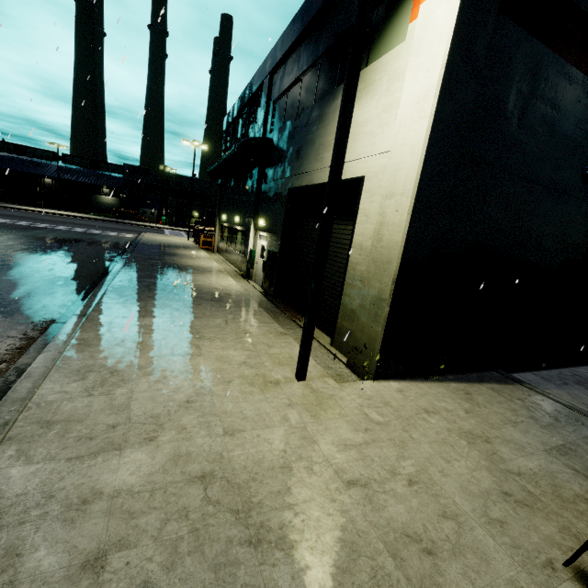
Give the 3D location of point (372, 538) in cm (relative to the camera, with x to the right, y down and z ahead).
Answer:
(80, 250, 300)

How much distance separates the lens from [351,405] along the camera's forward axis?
5328mm

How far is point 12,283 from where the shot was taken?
989cm

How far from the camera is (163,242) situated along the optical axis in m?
26.9

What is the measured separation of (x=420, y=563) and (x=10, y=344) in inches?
312

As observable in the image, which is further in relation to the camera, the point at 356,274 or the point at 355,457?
the point at 356,274

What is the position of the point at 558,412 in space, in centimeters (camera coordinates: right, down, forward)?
(563, 254, 627)

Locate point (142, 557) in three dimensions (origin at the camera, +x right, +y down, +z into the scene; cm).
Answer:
(-130, 227, 254)

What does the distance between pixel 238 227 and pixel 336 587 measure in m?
18.3

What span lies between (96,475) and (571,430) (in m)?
7.92

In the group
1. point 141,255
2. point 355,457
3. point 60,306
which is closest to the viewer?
point 355,457

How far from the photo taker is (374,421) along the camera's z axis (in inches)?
196

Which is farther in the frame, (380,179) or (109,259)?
(109,259)

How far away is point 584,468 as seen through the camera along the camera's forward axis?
182 inches

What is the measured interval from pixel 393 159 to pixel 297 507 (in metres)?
6.24

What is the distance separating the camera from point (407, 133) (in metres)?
5.80

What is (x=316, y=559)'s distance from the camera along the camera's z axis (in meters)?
2.73

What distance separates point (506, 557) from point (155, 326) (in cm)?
749

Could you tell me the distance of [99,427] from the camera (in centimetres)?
389

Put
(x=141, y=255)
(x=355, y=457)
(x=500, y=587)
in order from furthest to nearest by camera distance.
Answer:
(x=141, y=255)
(x=355, y=457)
(x=500, y=587)

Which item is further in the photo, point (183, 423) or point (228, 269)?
point (228, 269)

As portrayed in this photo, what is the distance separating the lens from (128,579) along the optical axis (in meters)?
2.37

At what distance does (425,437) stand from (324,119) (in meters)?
9.13
